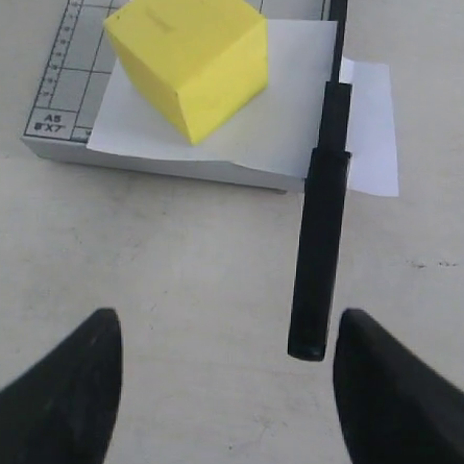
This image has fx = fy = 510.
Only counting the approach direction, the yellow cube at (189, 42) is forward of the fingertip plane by 0.168m.
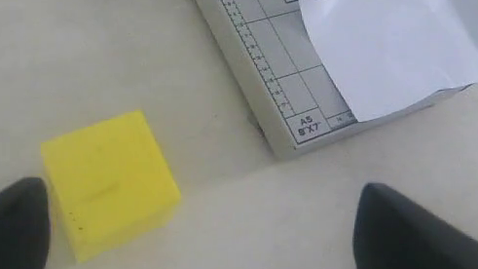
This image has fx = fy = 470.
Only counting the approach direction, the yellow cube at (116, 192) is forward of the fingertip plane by 0.121m.
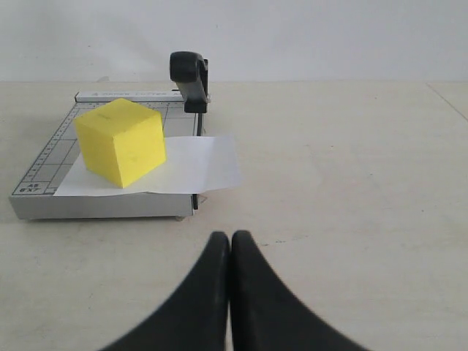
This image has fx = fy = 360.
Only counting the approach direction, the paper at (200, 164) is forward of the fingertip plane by 0.270m.
